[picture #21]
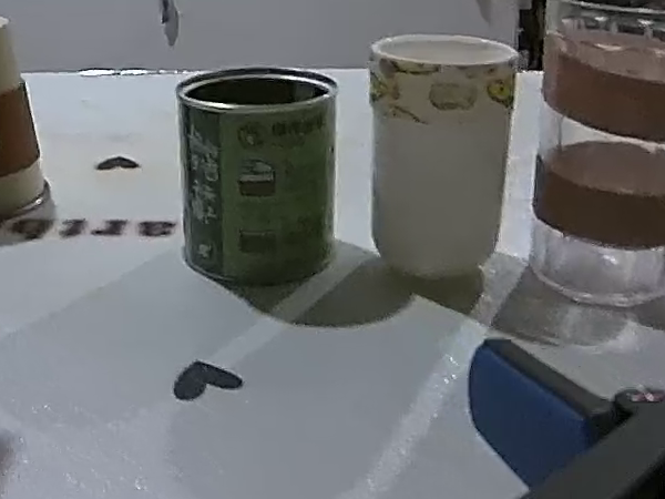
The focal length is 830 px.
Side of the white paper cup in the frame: right.
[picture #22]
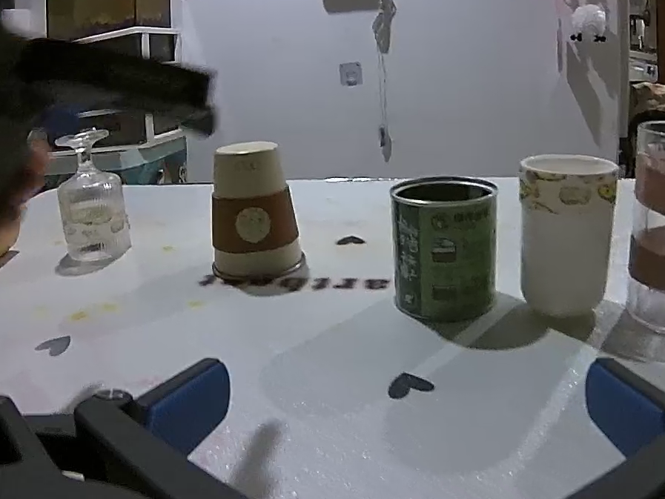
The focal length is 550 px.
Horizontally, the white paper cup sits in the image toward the right.
